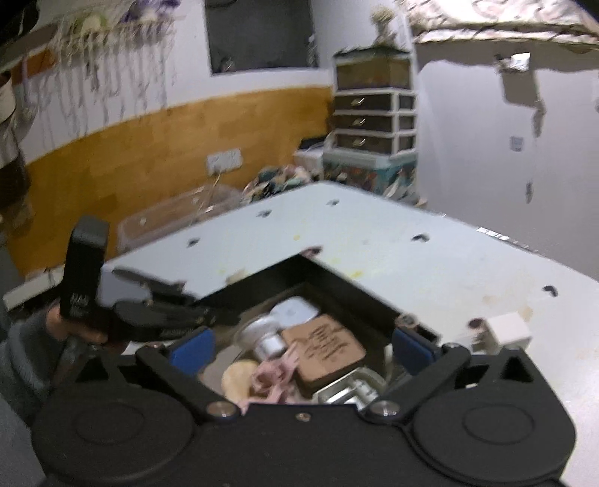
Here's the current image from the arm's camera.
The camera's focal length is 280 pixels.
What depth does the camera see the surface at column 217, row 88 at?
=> 102.6 cm
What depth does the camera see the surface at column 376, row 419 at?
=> 5.2 cm
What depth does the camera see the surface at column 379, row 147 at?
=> 105.3 cm
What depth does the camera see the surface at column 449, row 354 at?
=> 7.8 cm
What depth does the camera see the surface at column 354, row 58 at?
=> 96.3 cm
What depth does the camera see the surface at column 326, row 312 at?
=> 31.5 cm
